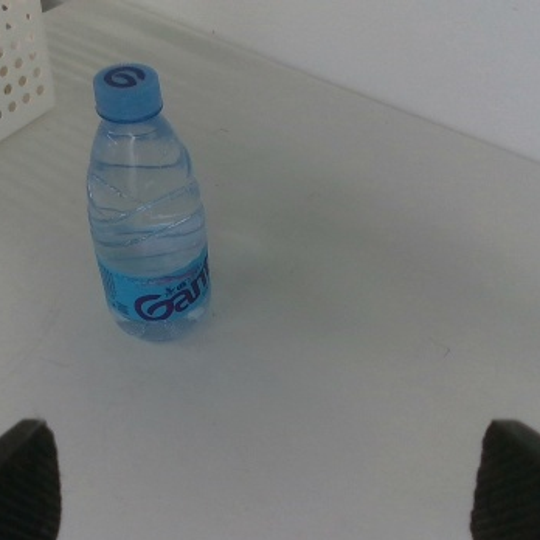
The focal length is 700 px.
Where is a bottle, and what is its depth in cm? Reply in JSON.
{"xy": [149, 210], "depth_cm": 35.5}
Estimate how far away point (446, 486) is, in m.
0.356
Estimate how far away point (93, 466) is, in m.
0.369
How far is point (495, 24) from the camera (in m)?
0.513
